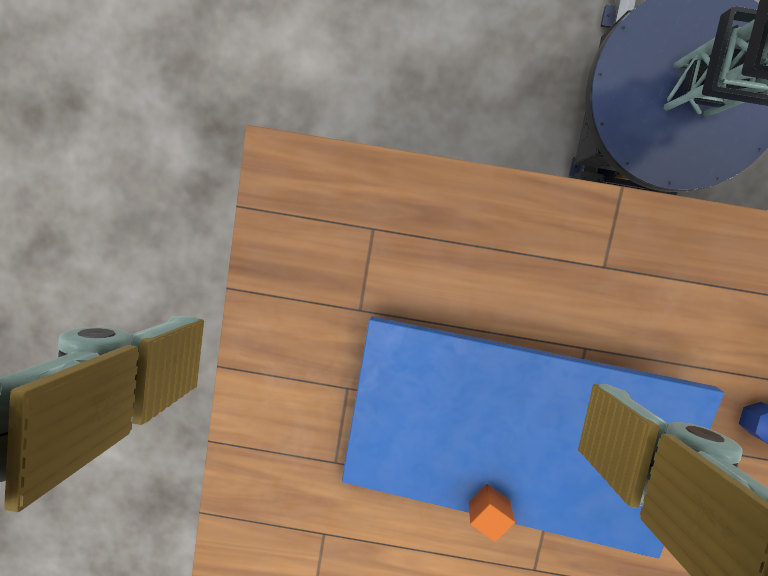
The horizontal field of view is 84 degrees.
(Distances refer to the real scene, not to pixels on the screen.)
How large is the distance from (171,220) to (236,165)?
28.2 centimetres

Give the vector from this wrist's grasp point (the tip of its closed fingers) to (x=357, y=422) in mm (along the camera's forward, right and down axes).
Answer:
(419, -42, 149)

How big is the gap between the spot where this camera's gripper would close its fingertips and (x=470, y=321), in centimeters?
44.5

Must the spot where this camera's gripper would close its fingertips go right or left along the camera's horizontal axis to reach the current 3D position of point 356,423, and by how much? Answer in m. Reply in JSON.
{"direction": "left", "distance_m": 0.043}

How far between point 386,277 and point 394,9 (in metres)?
1.080

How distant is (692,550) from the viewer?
123mm

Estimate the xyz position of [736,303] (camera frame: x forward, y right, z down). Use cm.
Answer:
(60.9, 50.3, 2.2)

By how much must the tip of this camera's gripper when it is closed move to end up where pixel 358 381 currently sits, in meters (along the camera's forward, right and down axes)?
(0.443, -0.042, 0.096)

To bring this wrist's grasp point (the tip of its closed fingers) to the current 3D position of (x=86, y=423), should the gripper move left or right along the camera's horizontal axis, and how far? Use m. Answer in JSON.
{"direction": "left", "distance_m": 0.091}

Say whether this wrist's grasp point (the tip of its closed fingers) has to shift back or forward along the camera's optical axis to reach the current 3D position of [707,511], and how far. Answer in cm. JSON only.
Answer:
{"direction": "back", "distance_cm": 7.4}

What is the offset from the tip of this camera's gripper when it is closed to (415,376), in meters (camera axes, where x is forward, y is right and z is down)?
(0.392, 0.040, 0.078)

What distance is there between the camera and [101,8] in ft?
4.354

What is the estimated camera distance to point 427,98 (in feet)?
4.370

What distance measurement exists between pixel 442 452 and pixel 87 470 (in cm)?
150.9

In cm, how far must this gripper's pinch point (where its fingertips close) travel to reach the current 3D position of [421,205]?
44.3

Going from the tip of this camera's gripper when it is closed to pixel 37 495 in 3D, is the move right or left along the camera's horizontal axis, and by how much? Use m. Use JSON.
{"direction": "left", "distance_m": 0.093}

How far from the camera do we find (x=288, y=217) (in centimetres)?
61.3

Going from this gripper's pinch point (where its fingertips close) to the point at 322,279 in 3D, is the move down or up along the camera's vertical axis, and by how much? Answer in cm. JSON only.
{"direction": "up", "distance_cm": 5.6}

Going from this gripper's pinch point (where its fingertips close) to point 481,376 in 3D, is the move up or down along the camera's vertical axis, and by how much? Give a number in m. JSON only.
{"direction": "down", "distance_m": 0.075}

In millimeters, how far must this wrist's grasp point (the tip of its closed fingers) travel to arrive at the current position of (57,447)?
122
